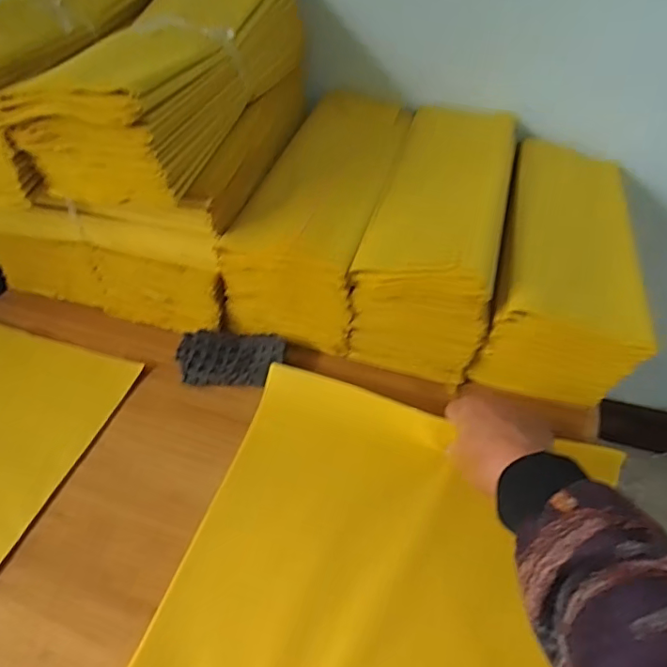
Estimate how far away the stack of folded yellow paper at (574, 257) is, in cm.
57.3
